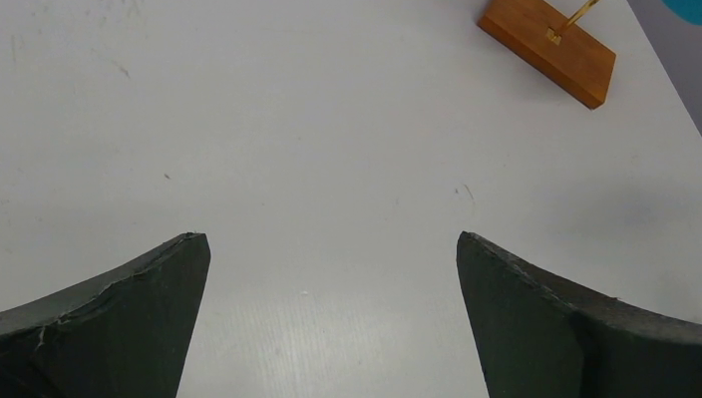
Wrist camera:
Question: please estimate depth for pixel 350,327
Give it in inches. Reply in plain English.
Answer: Looking through the camera, pixel 350,327 is about 15 inches away.

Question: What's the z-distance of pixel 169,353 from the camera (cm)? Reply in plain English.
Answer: The camera is separated from pixel 169,353 by 11 centimetres.

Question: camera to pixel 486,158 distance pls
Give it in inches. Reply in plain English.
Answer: Pixel 486,158 sits 21 inches from the camera.

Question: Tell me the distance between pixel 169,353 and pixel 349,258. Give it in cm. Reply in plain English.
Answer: Measured point to point, pixel 169,353 and pixel 349,258 are 30 centimetres apart.

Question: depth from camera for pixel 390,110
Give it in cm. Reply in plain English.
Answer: Pixel 390,110 has a depth from the camera of 50 centimetres.

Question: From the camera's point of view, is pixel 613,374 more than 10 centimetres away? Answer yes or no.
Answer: no

